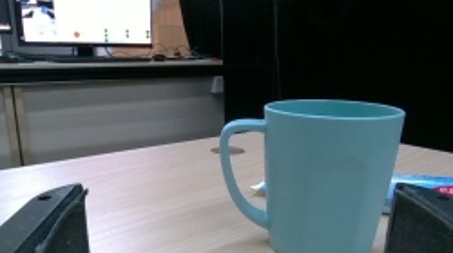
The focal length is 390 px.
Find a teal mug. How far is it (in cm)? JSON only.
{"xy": [332, 140], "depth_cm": 22.2}
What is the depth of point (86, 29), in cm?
168.2
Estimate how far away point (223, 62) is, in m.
1.421
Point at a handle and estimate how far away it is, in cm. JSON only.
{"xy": [241, 125], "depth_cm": 26.0}
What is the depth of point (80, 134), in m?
1.525
